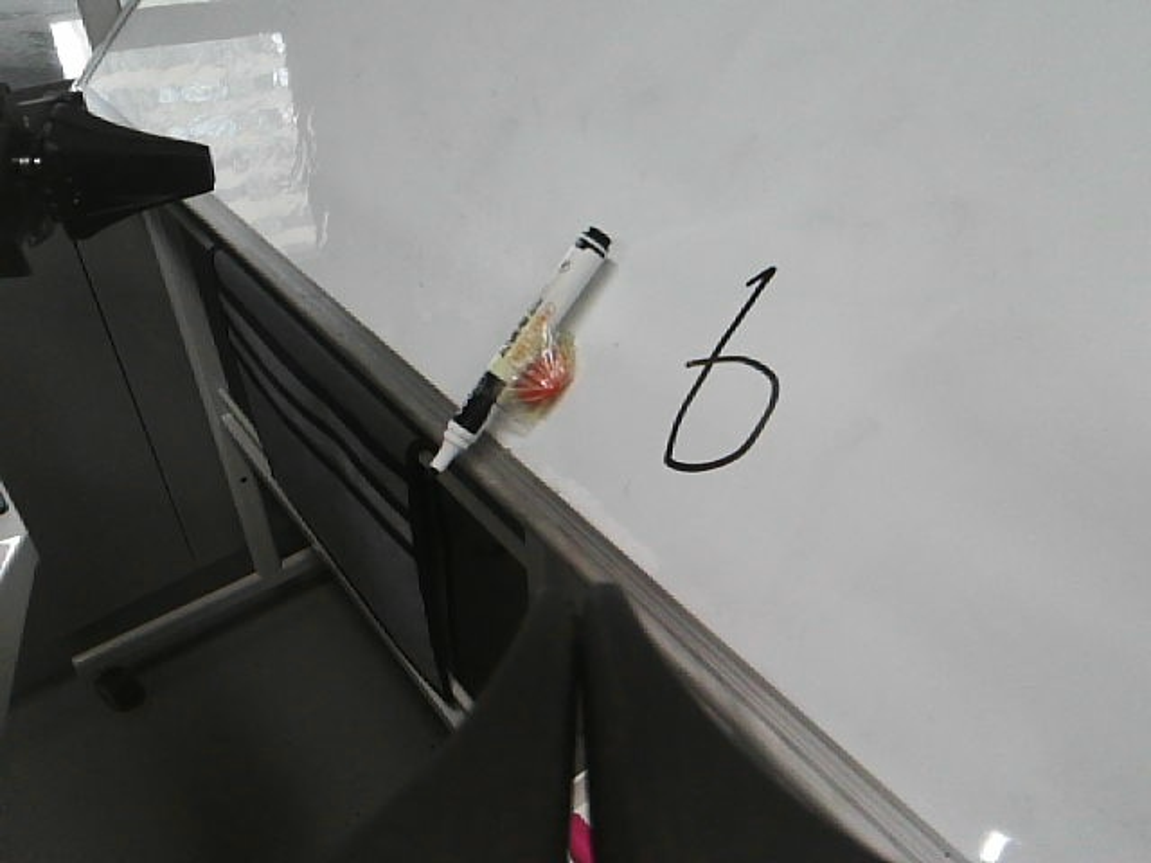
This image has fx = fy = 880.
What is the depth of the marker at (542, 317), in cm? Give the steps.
Physical span ≈ 13.2 cm
Edge pixels: (437, 469), (602, 232)
Apparent span = √((602 − 437)² + (469 − 232)²) = 289 px
Depth = focal length × physical span ÷ apparent span = 880 × 13.2 ÷ 289 = 40.2 cm
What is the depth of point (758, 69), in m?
0.396
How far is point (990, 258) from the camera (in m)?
0.309
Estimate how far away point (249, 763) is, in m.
1.213
